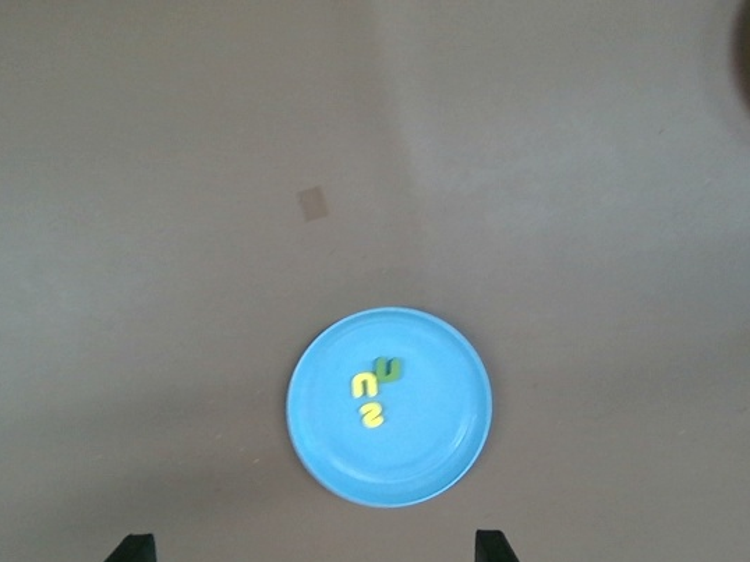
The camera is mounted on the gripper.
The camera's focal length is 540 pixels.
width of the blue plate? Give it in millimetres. 200
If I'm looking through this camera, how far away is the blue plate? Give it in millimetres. 544
